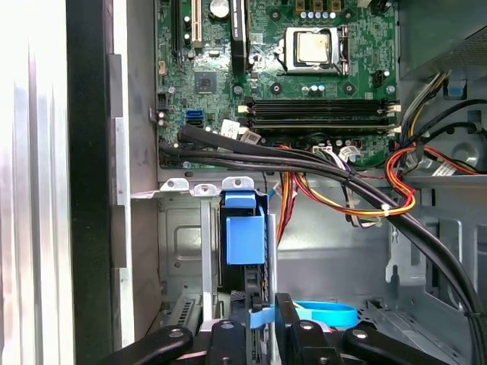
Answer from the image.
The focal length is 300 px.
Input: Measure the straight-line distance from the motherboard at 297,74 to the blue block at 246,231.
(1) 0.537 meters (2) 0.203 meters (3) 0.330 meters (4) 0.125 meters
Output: 2
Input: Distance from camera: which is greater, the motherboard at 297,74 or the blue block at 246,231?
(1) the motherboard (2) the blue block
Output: 1
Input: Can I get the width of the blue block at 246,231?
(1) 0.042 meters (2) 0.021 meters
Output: 2
